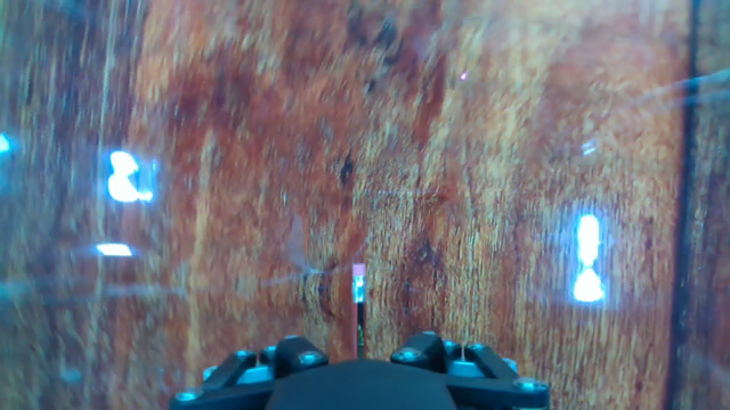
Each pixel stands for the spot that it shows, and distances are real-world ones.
Straight-line distance, pixel (260,324) to pixel (65,90): 193 millimeters.
From the lens, pixel (228,56) is about 326 millimeters away.
Pixel (168,293) sits 327 millimeters from the camera.
